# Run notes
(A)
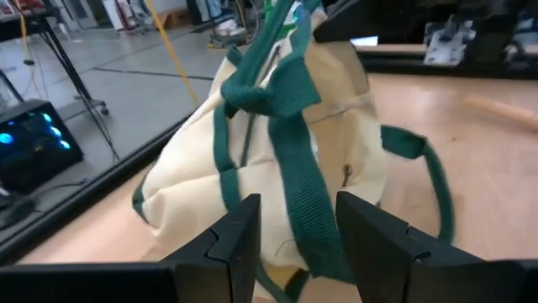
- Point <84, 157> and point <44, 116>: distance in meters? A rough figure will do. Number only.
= 0.4
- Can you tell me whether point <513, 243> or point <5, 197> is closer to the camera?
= point <513, 243>
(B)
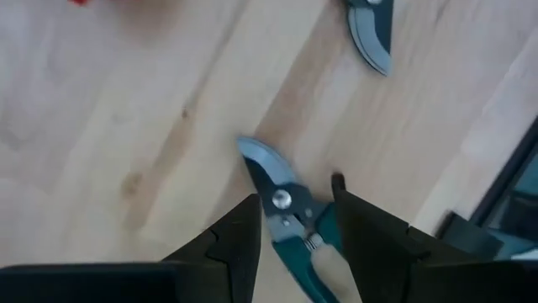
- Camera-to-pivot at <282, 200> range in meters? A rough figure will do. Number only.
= 0.2
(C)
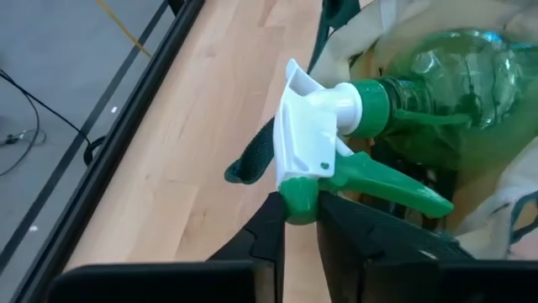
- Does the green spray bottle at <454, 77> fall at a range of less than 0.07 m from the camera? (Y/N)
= N
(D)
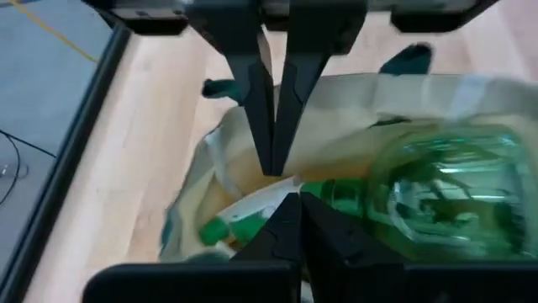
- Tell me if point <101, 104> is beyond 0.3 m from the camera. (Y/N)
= Y
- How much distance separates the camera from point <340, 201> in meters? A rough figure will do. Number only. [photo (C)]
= 0.1
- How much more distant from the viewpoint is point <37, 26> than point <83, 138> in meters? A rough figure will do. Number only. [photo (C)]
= 0.7
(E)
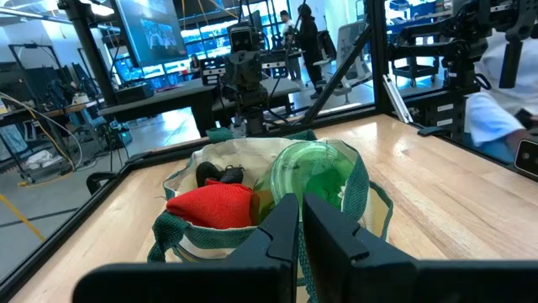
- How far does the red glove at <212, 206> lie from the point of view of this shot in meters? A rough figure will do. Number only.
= 0.2
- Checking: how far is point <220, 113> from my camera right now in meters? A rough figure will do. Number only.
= 1.1
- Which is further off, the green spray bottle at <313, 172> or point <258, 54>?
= point <258, 54>
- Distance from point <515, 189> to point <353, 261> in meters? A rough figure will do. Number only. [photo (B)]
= 0.2
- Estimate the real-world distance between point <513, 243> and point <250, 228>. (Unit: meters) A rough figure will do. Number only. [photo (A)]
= 0.2
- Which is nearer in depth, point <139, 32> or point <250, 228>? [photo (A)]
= point <250, 228>
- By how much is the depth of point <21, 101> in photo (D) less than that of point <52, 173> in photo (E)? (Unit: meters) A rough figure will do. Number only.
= 2.0
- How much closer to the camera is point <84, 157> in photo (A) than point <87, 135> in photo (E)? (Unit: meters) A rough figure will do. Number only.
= 2.4
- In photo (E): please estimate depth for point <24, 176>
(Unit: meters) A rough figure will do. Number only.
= 3.9
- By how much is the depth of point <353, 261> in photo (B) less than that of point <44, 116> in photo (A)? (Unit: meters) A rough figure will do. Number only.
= 1.8
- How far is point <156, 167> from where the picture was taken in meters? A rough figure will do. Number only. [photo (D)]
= 0.3
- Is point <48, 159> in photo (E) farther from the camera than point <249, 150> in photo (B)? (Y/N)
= Y
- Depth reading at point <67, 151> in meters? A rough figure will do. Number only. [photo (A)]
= 2.0
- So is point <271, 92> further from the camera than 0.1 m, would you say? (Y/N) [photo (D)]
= Y
